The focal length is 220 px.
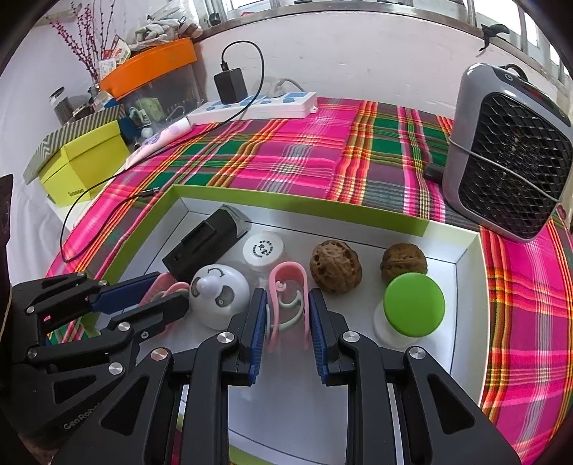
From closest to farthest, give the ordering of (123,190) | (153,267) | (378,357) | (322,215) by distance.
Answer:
(378,357)
(322,215)
(153,267)
(123,190)

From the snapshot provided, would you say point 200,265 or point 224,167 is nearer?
point 200,265

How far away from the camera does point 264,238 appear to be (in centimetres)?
14.1

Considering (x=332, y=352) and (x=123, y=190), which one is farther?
(x=123, y=190)

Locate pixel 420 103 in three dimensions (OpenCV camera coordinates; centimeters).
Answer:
(28.1, -28.2, 32.5)

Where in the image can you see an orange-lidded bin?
(150, 64)

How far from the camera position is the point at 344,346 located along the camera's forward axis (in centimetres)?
7.4

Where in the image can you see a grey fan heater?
(509,157)

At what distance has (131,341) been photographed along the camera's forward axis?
82 mm

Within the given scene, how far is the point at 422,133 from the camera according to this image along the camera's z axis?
242 mm

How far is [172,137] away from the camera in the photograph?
0.34 meters

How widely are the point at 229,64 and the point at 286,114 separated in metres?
0.31

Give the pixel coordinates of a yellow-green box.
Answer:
[82,161]

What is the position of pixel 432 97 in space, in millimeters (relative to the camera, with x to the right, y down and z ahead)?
(301, -290, 303)

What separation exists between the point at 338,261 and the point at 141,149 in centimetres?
40.9

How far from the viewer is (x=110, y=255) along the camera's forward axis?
0.627 feet

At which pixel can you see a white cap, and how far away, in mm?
(263, 250), 136 mm

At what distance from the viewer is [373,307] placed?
4.72 inches

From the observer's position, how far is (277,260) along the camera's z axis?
0.13 meters

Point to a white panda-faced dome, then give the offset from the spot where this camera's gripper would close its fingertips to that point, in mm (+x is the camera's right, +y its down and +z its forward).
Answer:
[218,297], offset (-39, -4, -11)

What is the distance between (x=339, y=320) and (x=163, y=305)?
0.10 m

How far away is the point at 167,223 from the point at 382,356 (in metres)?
0.19
